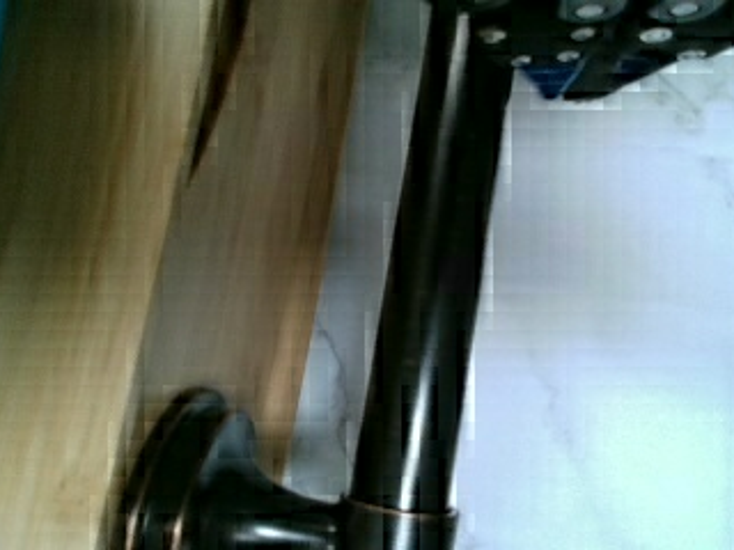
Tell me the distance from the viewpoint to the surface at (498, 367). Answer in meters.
0.234 m
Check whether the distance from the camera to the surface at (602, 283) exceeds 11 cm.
yes
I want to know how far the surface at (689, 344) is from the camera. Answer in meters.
0.226 m
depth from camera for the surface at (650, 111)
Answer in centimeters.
24.0 cm
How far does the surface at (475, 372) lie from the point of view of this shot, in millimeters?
235 mm
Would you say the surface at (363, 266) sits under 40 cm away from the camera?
yes
